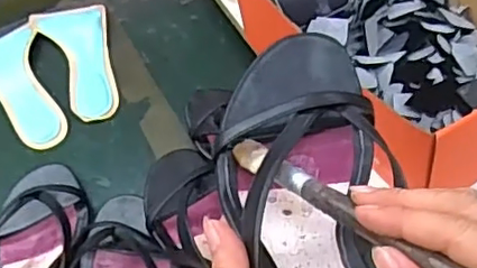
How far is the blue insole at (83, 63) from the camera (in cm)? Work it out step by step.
Endpoints: (67, 10), (85, 122)
True size ≈ 12.9 cm
Size in the image = sqrt((85 - 67)^2 + (122 - 10)^2) = 113 px
Focal length ≈ 650 px
Distance = focal length * true size / size in the image = 650 * 12.9 / 113 = 74.2 cm
